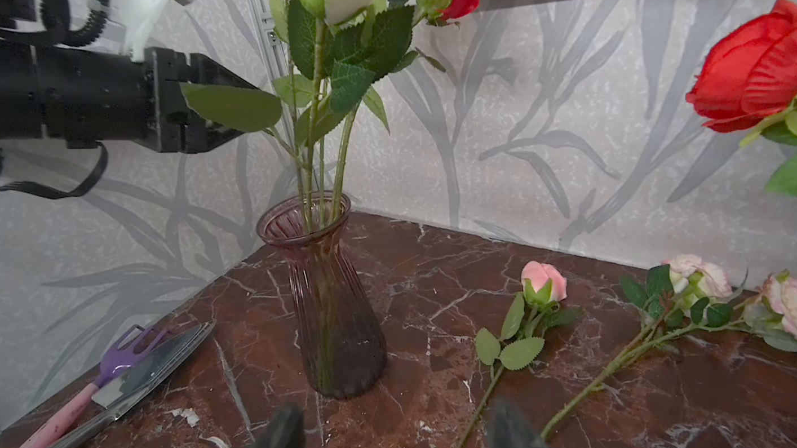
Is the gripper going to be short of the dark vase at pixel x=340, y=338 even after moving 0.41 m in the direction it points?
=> No
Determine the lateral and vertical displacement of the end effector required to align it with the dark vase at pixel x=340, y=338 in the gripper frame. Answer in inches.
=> 2.1 left, 9.0 down
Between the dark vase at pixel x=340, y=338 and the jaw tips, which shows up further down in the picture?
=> The jaw tips
